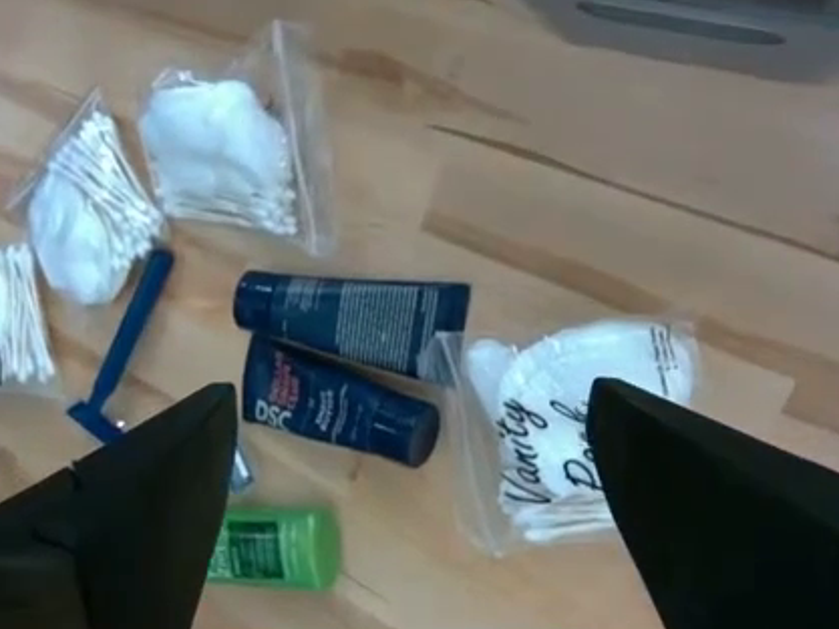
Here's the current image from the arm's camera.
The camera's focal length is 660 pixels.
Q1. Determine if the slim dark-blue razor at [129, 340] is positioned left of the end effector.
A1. yes

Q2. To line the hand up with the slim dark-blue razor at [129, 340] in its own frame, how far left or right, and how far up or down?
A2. 13.7 cm left, 8.4 cm down

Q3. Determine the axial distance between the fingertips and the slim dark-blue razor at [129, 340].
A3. about 22.5 cm

